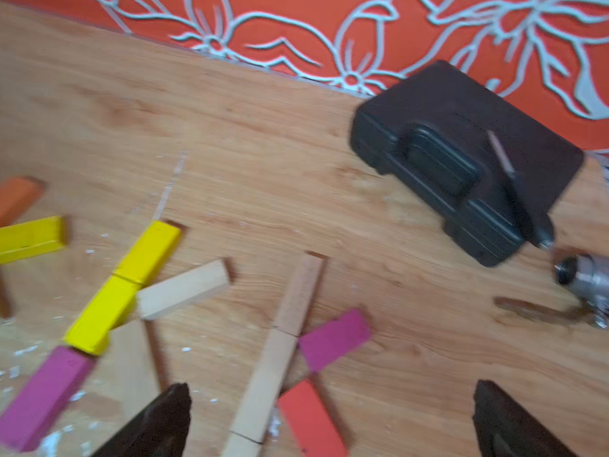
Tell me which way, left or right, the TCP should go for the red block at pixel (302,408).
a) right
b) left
b
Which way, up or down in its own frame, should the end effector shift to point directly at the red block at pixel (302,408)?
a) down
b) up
a
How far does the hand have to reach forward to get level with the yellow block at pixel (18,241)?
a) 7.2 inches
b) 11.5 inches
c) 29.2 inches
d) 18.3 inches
a
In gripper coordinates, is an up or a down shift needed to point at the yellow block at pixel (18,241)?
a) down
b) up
a
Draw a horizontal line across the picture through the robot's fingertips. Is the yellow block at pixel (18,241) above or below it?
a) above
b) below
a
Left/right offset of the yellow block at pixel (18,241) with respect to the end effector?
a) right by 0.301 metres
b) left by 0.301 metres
b
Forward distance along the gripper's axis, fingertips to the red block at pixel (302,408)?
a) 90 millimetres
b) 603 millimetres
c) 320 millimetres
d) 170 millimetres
a
